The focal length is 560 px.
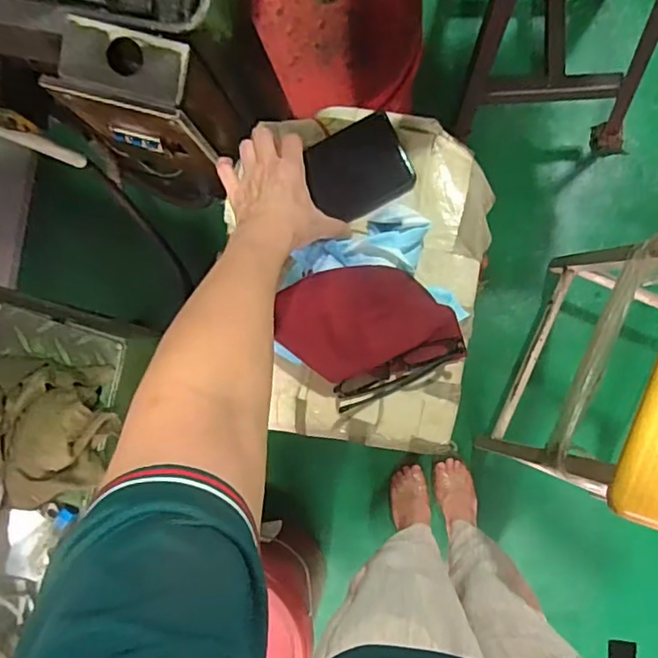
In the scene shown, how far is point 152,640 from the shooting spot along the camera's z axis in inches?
6.24

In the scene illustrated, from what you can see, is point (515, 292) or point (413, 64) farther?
point (515, 292)

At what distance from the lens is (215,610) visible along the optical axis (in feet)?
0.588

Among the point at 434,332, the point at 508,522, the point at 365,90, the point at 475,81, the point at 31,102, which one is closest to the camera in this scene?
the point at 434,332

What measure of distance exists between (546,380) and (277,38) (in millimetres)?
783

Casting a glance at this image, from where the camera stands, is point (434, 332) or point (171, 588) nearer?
point (171, 588)

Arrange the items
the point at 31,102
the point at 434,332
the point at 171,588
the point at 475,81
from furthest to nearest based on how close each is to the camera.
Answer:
the point at 475,81 > the point at 31,102 > the point at 434,332 > the point at 171,588

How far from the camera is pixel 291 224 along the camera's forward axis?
462 mm

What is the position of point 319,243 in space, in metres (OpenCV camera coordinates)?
(-0.005, -0.074, 0.543)

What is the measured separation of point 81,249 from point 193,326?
111.7 centimetres

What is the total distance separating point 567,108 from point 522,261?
0.316m

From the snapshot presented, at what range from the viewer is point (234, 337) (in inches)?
12.87

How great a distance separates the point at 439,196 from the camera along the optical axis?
0.556m

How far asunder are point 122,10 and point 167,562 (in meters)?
0.570

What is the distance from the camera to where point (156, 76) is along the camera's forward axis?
0.578 metres

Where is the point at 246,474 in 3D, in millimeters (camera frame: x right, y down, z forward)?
(-38, 70, 262)

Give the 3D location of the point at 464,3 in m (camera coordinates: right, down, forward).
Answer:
(0.291, -0.655, 1.262)

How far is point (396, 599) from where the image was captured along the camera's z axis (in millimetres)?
588

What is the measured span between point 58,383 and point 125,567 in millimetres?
395

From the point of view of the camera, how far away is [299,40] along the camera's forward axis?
942 mm

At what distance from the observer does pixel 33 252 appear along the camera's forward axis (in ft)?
4.339

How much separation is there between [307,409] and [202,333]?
0.264m
